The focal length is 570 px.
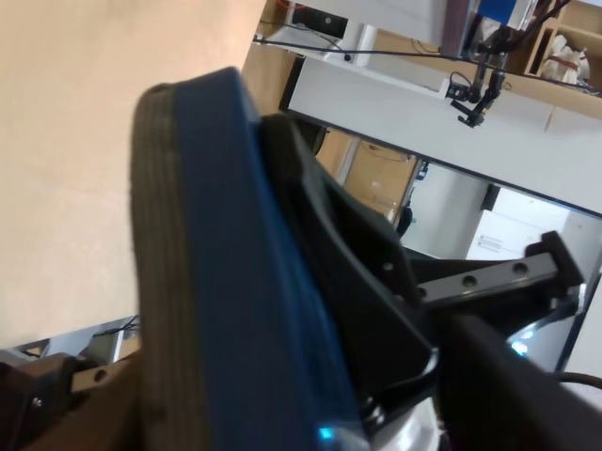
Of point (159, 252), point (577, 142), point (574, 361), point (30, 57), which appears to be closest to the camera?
point (159, 252)

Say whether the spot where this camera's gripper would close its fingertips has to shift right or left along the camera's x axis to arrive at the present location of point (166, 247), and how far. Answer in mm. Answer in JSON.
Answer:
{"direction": "left", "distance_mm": 26}

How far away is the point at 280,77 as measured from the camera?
2.704 m

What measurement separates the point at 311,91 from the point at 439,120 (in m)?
0.657

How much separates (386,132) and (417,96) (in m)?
0.228

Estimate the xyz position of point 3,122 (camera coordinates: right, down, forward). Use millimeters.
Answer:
(-234, -81, 452)

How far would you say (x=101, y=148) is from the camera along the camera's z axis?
58.6 cm

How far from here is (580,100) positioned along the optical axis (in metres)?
2.678

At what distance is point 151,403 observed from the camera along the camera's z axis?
82mm

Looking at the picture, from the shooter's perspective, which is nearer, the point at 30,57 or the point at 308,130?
the point at 30,57

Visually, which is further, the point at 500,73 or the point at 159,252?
the point at 500,73

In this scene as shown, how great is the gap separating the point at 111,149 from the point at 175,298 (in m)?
0.553

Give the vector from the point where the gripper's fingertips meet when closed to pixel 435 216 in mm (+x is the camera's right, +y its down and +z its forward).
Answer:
(1023, -109, 4379)

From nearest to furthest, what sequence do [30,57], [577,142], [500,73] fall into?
[30,57] → [500,73] → [577,142]

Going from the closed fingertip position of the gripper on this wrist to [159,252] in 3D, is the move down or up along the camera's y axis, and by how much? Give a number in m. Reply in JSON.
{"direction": "up", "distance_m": 0.024}

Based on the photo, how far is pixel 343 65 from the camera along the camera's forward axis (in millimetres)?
2475

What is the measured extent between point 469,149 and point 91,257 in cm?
251.2

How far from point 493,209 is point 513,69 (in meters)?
1.843

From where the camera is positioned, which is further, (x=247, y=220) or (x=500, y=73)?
(x=500, y=73)

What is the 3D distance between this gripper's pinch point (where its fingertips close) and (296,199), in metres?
0.035

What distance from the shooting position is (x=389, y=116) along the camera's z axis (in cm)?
289.4

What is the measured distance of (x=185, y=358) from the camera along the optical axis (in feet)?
0.272

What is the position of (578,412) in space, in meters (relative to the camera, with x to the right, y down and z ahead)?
(0.038, 0.026, 0.080)

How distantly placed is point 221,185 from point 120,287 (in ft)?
2.238

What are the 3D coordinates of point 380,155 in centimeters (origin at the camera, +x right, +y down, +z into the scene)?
(56.2, -52.6, 421.2)

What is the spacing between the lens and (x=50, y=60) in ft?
1.556

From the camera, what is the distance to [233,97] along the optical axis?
106 millimetres
